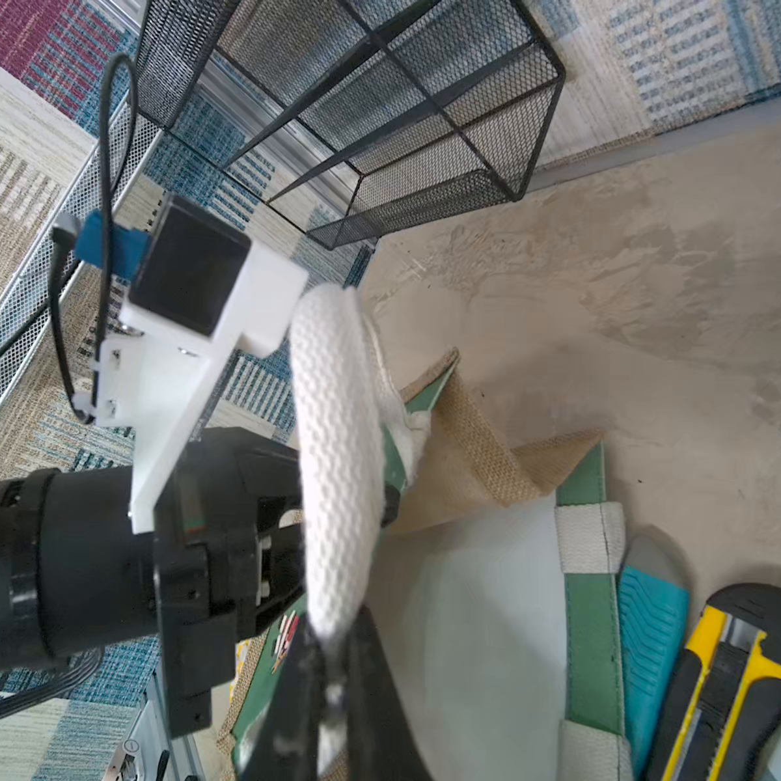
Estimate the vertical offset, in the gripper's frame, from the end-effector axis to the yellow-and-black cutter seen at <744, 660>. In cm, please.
11.1 cm down
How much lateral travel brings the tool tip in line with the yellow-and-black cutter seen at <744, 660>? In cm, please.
19.3 cm right
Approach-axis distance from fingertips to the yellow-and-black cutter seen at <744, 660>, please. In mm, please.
~70 mm
